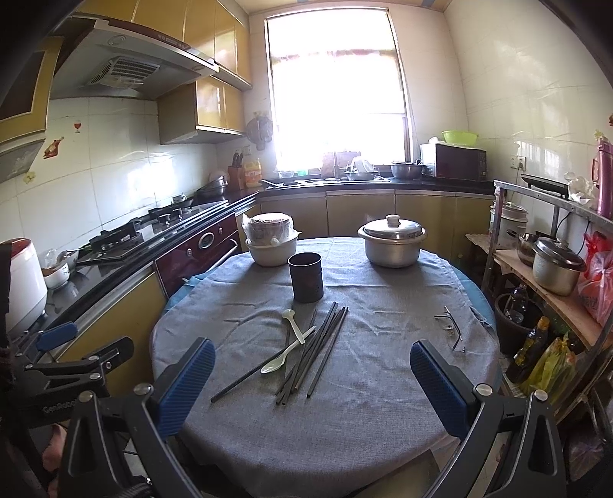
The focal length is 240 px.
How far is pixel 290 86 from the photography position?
62.16 inches

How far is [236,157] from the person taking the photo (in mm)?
1731

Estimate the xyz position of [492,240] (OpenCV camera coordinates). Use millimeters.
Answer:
(771, -124, 774)

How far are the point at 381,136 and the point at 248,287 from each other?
1.779 metres

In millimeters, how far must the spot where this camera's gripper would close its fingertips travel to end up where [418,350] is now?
59

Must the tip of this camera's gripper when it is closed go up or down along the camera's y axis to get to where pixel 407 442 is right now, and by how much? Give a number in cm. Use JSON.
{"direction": "down", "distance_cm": 19.7}

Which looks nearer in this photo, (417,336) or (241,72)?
(417,336)

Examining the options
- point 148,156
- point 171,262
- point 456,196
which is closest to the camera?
point 171,262

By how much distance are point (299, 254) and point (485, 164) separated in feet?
5.373

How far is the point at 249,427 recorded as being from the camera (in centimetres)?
28.3

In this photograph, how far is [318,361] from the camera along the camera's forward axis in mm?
400

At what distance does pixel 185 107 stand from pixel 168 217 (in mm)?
821

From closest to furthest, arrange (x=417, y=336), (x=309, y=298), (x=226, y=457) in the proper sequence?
1. (x=226, y=457)
2. (x=417, y=336)
3. (x=309, y=298)

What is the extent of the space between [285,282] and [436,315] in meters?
0.416

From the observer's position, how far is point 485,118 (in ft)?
3.751

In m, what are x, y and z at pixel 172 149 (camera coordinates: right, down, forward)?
(-0.952, -0.829, 1.273)

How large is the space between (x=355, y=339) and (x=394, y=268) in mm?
332

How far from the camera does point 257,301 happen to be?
1.956ft

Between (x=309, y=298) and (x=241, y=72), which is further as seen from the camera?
(x=241, y=72)

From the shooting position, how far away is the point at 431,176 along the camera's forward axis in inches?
57.04

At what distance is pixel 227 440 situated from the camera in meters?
0.261

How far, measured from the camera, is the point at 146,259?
22.06 inches

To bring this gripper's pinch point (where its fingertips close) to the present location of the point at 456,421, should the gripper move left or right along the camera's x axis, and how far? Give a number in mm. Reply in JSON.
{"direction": "right", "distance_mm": 55}

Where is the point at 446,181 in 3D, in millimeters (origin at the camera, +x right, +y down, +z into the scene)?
(912, -593, 1315)

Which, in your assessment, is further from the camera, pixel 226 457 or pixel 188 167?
pixel 188 167

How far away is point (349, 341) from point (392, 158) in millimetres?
1871

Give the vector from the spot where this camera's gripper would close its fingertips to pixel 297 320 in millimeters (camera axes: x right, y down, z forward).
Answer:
(-30, 77, 385)
